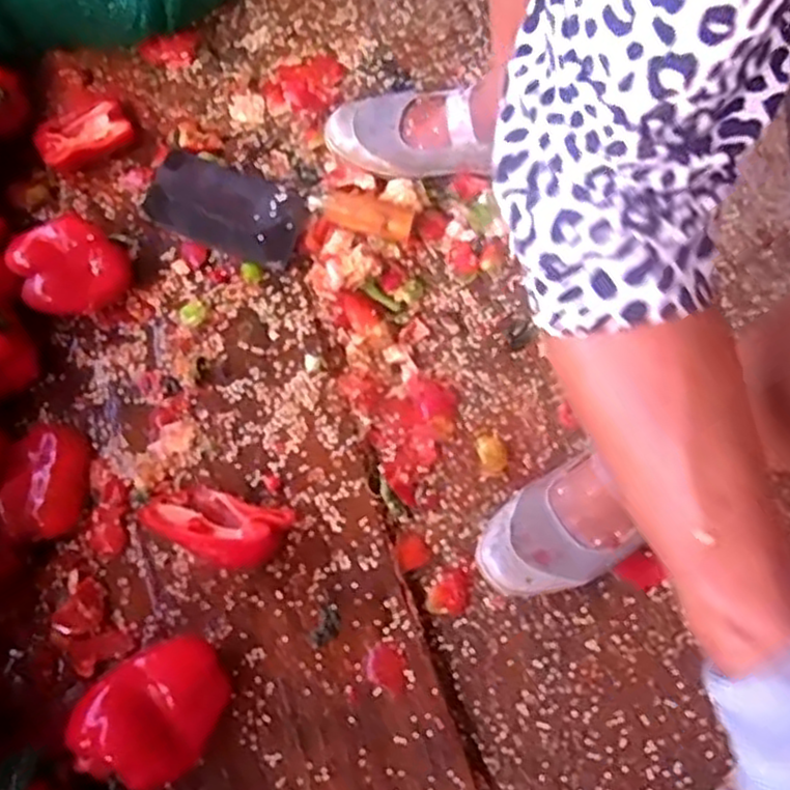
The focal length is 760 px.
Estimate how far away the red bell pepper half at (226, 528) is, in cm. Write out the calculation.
Edge pixels: (141, 508), (281, 544)
Physical size ~ 11.6 cm
Apparent size = sqrt((281 - 141)**2 + (544 - 508)**2) = 145 px
Depth = focal length * physical size / apparent size = 760 * 11.6 / 145 = 60.8 cm
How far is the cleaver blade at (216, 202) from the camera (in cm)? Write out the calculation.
Edge pixels: (151, 182), (298, 239)
Physical size ~ 15.1 cm
Apparent size = sqrt((298 - 151)**2 + (239 - 182)**2) = 158 px
Depth = focal length * physical size / apparent size = 760 * 15.1 / 158 = 72.6 cm
